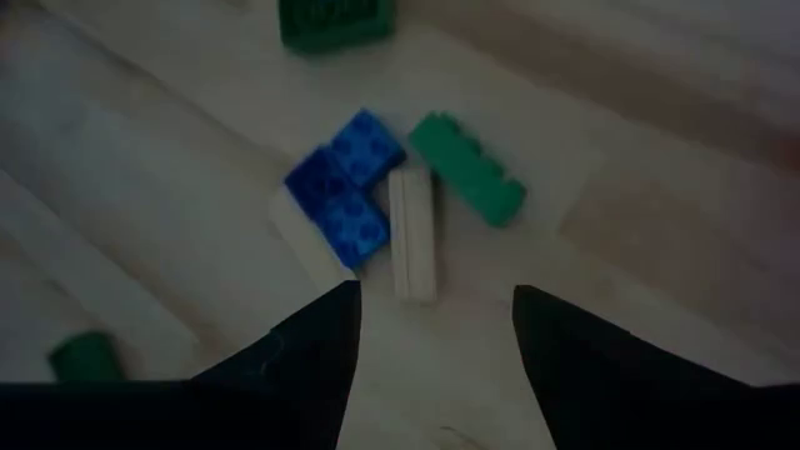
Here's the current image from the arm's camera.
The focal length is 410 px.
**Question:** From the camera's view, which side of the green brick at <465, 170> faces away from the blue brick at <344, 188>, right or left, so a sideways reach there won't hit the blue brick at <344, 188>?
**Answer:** right

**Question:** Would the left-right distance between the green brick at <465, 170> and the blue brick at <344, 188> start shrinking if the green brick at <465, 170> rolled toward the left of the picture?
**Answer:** yes

